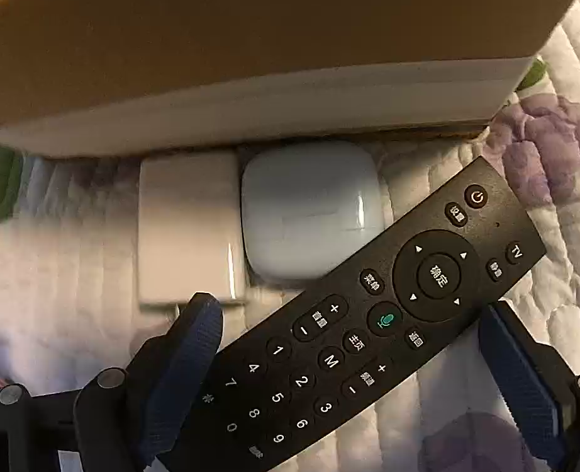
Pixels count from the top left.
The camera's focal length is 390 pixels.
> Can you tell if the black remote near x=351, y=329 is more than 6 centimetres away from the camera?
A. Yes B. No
A
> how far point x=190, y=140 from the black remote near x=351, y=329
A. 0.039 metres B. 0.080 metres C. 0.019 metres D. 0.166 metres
B
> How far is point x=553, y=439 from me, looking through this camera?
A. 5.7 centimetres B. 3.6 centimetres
A
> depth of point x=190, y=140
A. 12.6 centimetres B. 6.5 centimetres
A
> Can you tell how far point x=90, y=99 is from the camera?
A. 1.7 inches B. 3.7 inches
B
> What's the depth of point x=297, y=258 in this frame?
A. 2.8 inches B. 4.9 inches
B
